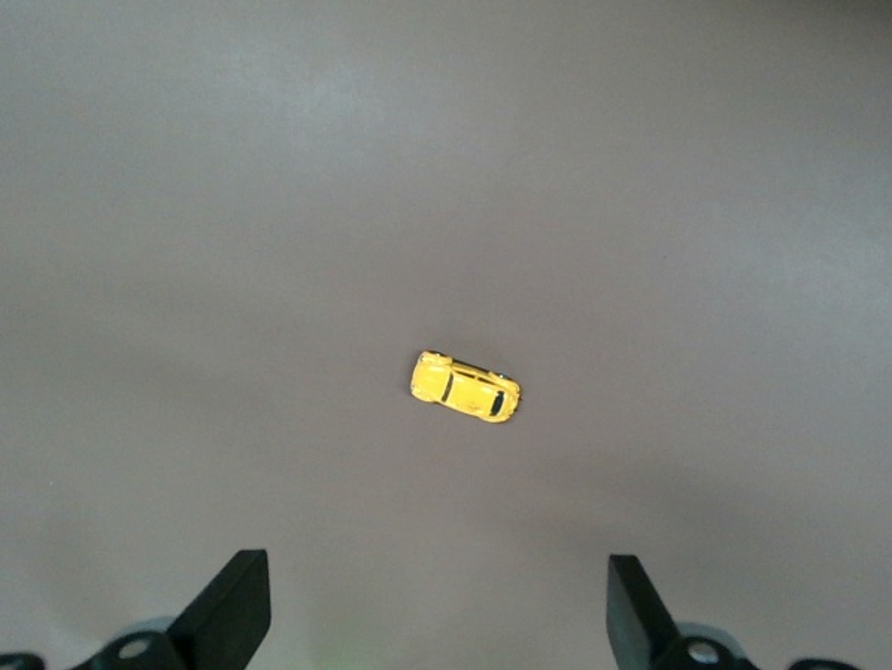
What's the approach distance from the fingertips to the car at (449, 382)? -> Roughly 387 millimeters.
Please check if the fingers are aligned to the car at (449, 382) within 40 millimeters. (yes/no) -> Yes.
